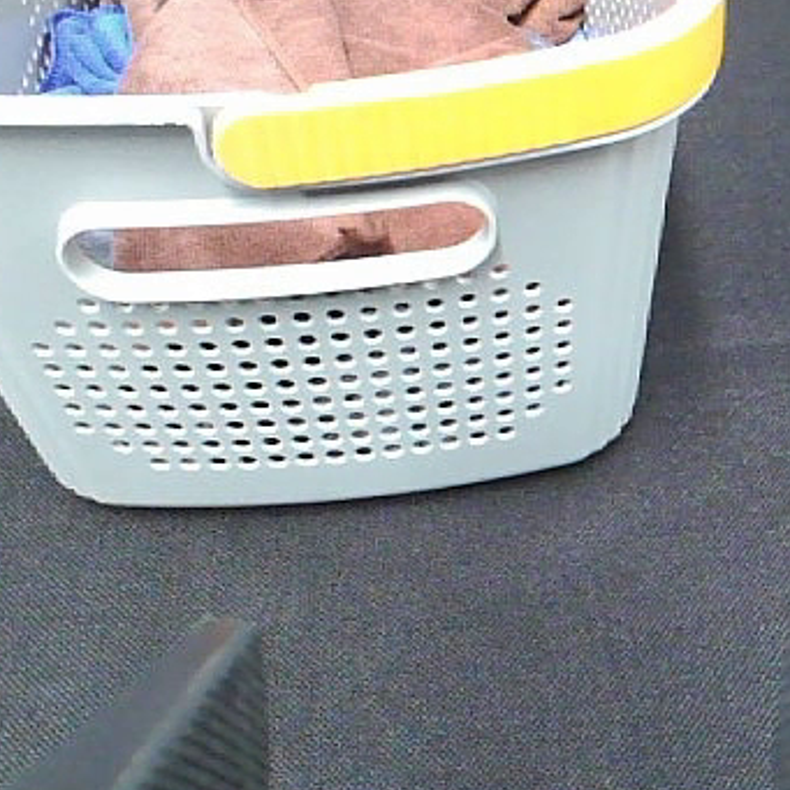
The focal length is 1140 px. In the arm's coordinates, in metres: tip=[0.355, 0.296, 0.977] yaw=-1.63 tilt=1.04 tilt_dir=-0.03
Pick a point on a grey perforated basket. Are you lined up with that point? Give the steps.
Grey perforated basket: pixel (362, 357)
Spot straight below the gripper: below the picture
Offset right in the picture ≈ -0.053 m
Offset up in the picture ≈ 0.189 m
Picture right, in the arm's axes = (cos(yaw), sin(yaw)) = (cos(-1.63), sin(-1.63)) = (-0.059, -0.998)
Picture up, in the arm's axes = (-sin(yaw), cos(yaw)) = (0.998, -0.059)
Move = offset right · picture right + offset up · picture up = -0.053 · (-0.059, -0.998) + 0.189 · (0.998, -0.059) = (0.192, 0.042) m
New position = tip + move = (0.355, 0.296) + (0.192, 0.042) = (0.547, 0.338) m
Length of the move = √(0.192² + 0.042²) = 0.197 m
Lined up (within 0.02 m)? 0.197 ≥ 0.02, so no
